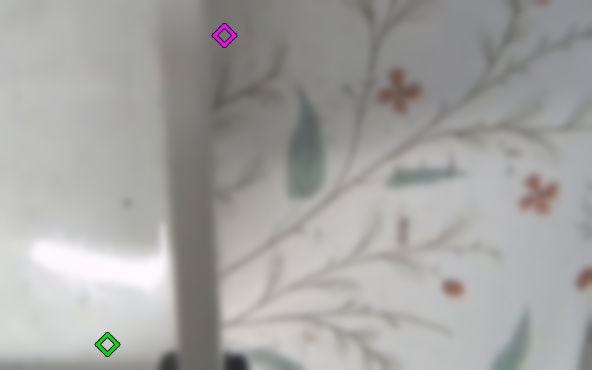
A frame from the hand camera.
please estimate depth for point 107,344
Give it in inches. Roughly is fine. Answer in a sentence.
Point 107,344 sits about 6in away.

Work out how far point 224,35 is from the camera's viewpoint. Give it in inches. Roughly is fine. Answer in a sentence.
Point 224,35 sits about 6in away.

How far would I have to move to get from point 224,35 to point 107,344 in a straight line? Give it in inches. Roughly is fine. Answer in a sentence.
My estimate is 4in.

